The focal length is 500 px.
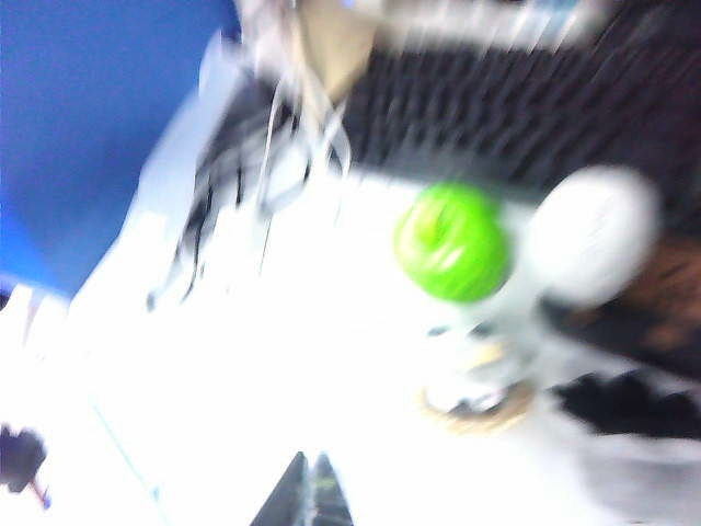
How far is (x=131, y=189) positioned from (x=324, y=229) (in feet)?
0.889

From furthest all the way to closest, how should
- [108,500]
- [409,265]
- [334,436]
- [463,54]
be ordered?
[108,500] > [463,54] > [334,436] > [409,265]

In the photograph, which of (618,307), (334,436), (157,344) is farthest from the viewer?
(157,344)

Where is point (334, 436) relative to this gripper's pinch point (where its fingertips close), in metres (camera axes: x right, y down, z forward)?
(-0.008, 0.094, 0.278)

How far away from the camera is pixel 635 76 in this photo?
328 millimetres

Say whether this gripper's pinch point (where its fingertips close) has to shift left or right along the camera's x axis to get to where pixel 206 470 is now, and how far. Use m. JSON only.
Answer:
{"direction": "left", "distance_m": 0.116}

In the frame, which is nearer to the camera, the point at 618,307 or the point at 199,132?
the point at 618,307

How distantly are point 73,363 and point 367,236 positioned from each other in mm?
380

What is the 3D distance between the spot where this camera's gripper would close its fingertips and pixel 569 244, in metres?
0.217

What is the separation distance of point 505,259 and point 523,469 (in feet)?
0.423

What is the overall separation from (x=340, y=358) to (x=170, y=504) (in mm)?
192

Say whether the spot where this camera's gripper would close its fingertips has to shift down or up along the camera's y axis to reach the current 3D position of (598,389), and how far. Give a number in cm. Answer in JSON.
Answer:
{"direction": "down", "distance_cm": 3.9}

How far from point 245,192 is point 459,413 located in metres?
0.350

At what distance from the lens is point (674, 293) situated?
273 millimetres

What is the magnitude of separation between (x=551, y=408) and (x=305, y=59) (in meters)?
0.347

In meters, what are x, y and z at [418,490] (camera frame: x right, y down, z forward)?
(0.041, 0.150, 0.328)

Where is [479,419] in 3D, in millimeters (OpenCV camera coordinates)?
(71, 91, 288)

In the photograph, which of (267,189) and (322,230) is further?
(267,189)

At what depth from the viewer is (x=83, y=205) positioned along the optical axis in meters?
0.559

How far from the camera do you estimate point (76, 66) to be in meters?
0.510

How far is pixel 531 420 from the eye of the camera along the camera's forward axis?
1.027 feet

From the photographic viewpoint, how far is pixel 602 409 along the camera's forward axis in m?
0.284

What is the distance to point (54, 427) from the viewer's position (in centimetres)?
53.8

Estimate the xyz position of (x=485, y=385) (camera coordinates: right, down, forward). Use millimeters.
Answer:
(74, 71, 285)

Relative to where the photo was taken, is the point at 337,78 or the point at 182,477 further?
the point at 337,78

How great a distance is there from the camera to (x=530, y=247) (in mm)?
294

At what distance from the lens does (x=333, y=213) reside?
1.547 feet
